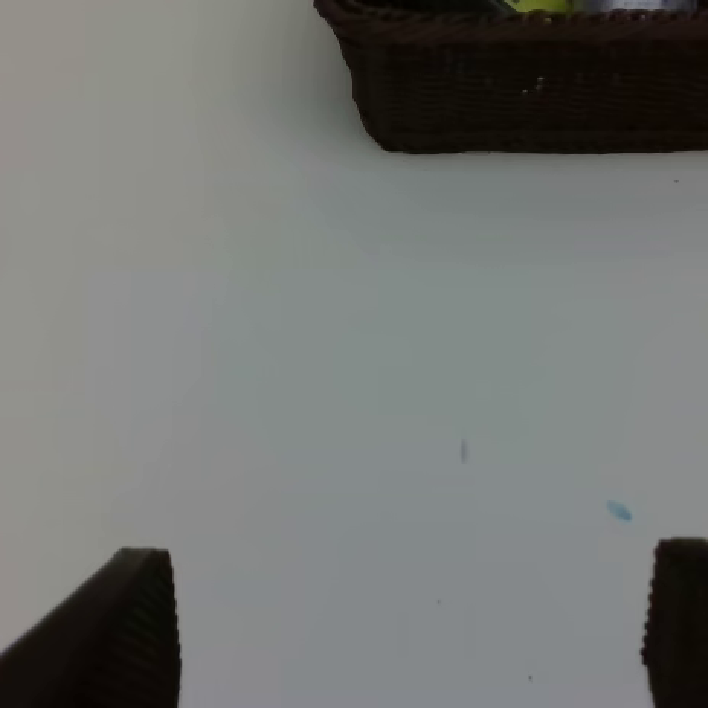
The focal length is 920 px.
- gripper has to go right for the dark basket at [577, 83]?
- yes
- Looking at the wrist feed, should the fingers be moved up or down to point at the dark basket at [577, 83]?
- up
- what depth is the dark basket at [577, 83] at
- 49.3 centimetres
